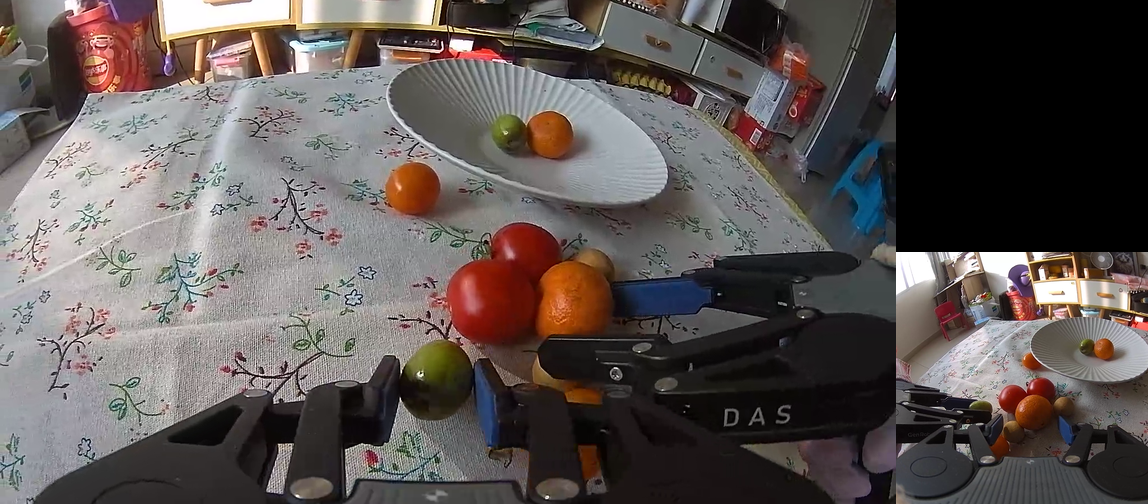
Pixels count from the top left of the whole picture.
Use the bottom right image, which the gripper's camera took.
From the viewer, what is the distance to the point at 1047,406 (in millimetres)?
151

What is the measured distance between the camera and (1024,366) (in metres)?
0.26

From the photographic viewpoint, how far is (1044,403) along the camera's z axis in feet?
0.49

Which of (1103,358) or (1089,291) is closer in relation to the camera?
(1103,358)

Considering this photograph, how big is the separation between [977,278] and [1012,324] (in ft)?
5.12

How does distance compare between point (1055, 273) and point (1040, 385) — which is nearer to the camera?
point (1040, 385)

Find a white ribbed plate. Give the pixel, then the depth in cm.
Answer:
(1059,352), 23.6 cm

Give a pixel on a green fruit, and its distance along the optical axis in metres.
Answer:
(1087, 346), 0.225 metres

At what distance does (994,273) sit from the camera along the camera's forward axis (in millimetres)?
1356

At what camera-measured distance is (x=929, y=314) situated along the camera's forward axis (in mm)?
1855

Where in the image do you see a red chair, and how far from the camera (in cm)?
[948, 316], 173.8 cm

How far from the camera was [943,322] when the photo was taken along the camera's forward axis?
1.57 metres

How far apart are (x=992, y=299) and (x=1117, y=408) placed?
1.66 m

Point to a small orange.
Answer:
(1031, 361)

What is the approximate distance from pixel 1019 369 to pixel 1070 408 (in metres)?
0.13

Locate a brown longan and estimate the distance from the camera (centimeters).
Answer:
(1014, 431), 15.1 centimeters

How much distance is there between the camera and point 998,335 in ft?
1.32

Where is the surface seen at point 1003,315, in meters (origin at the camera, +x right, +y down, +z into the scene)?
(-0.190, -0.622, 1.342)

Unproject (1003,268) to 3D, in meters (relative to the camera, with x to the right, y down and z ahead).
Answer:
(-0.219, -1.221, 1.249)

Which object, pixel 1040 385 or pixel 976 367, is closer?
pixel 1040 385

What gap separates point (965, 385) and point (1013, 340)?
0.520 ft

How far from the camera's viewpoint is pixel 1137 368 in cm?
15.0
